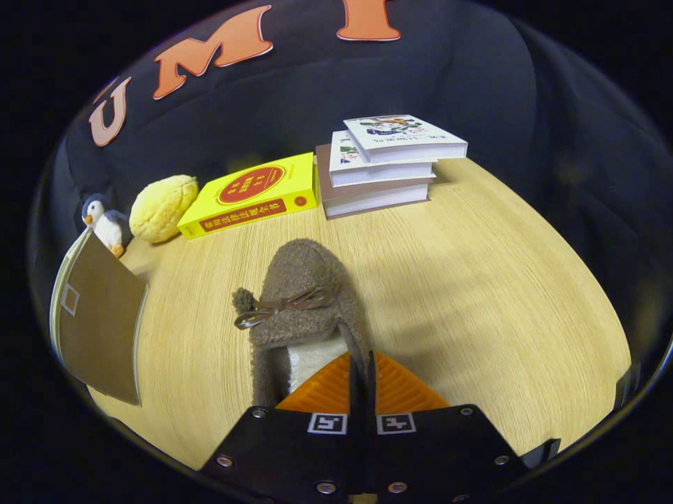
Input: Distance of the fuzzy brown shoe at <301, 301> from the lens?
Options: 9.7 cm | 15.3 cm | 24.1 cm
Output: 15.3 cm
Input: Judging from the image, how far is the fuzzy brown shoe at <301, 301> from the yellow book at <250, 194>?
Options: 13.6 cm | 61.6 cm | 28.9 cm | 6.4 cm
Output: 28.9 cm
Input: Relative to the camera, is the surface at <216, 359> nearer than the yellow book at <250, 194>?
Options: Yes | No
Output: Yes
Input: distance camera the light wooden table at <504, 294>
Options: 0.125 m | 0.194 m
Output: 0.194 m
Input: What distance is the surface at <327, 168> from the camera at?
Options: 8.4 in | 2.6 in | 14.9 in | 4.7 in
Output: 14.9 in
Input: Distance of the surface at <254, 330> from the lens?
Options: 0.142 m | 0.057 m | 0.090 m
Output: 0.142 m
